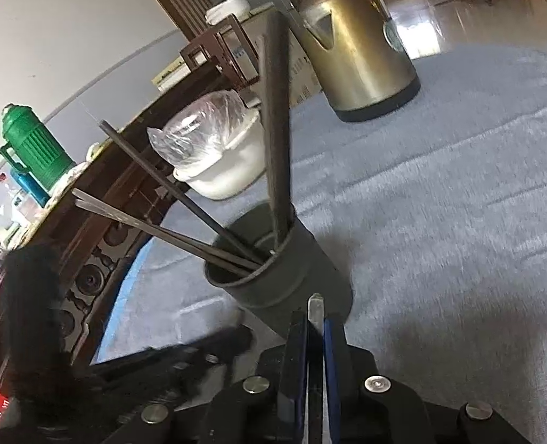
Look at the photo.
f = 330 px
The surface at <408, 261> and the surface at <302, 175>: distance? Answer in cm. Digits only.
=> 24.5
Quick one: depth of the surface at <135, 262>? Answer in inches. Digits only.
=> 24.0
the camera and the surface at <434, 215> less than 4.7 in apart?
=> no
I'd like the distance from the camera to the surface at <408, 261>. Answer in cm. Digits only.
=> 26.3
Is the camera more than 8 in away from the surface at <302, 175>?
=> yes
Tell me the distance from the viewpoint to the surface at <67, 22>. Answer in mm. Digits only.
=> 1471
